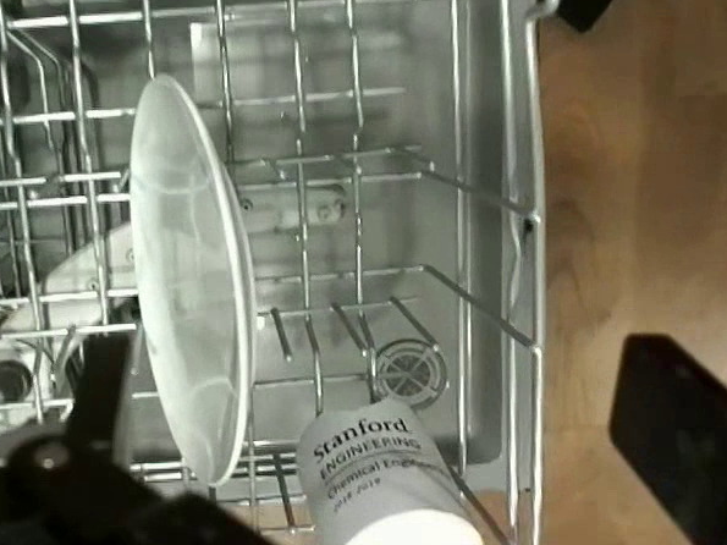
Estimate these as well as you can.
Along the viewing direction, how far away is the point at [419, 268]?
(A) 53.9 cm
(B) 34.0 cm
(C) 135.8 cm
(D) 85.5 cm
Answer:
(A)
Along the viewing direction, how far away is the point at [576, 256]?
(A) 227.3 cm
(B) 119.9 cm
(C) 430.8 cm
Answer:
(B)
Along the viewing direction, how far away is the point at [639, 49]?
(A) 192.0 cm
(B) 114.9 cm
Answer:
(B)
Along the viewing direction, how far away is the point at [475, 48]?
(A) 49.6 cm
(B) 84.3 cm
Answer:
(A)
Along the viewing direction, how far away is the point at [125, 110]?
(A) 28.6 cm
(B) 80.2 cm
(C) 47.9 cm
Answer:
(C)
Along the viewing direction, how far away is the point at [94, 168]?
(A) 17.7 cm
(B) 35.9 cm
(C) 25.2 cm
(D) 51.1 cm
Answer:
(D)
